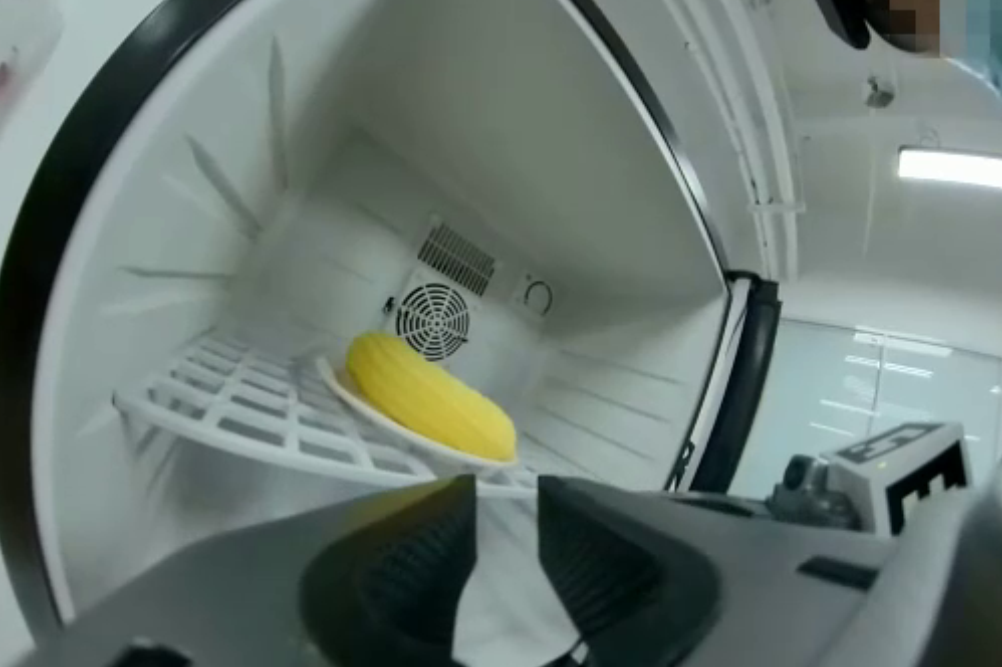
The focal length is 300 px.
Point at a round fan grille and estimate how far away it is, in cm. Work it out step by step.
Position in the image: (430, 314)
Edges: (406, 295), (462, 342)
Size in pixels = √((462 - 406)² + (342 - 295)²) = 73 px
Actual size ≈ 7.9 cm
Depth = focal length · actual size / size in pixels = 300 · 7.9 / 73 = 32.5 cm
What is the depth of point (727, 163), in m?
1.80
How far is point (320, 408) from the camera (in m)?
0.16
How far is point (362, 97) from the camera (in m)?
0.19
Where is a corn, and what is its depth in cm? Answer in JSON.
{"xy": [414, 392], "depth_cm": 18.0}
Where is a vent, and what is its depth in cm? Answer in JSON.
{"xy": [444, 250], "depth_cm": 31.1}
